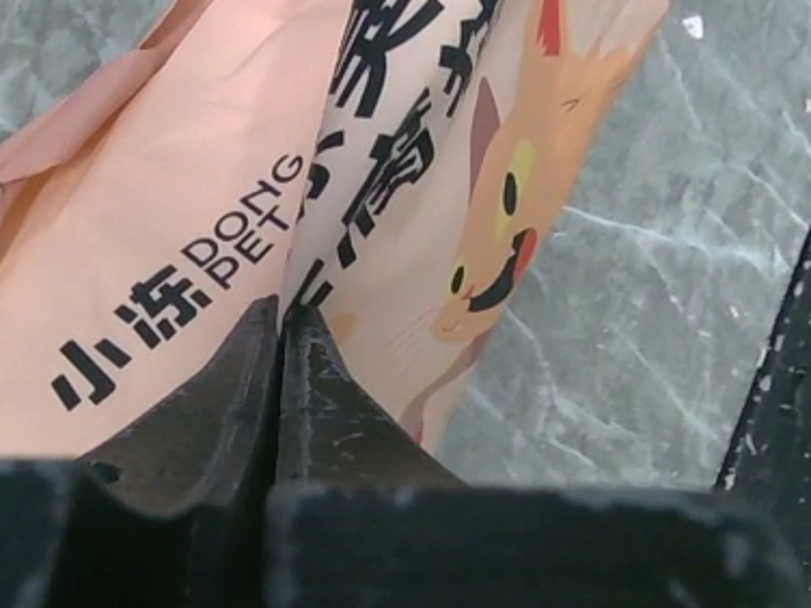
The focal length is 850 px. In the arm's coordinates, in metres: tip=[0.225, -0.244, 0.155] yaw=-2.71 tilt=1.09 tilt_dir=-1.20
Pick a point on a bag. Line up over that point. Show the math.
Bag: pixel (356, 115)
Where the gripper would land: (257, 357)
Error right in the picture ~ 0.012 m
Error up in the picture ~ 0.038 m
Picture right, in the arm's axes = (cos(yaw), sin(yaw)) = (cos(-2.71), sin(-2.71)) = (-0.908, -0.418)
Picture up, in the arm's axes = (-sin(yaw), cos(yaw)) = (0.418, -0.908)
Move = error right * picture right + error up * picture up = 0.012 * (-0.908, -0.418) + 0.038 * (0.418, -0.908) = (0.005, -0.040) m
Goal = tip + move = (0.225, -0.244) + (0.005, -0.040) = (0.230, -0.284) m
Length of the move = sqrt(0.005**2 + (-0.040)**2) = 0.040 m
Lined up already (within 0.02 m)? 0.040 >= 0.02, so no
